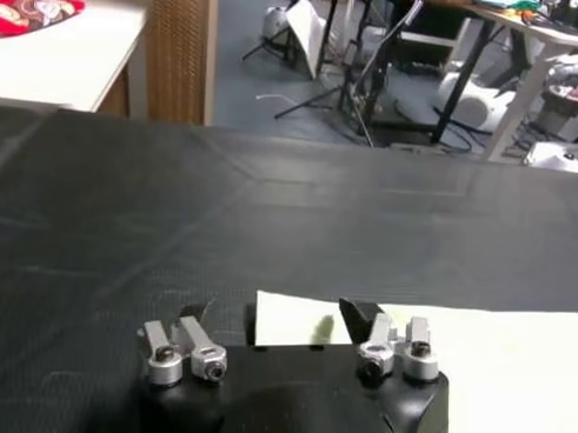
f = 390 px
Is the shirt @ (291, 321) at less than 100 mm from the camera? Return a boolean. False
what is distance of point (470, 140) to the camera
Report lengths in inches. 101.0 in.
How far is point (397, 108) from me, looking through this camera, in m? 2.796 m.
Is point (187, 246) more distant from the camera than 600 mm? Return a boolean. False
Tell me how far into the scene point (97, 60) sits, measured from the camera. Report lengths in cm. 49.6 cm.
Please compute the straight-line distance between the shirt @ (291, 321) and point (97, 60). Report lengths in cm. 46.0 cm.
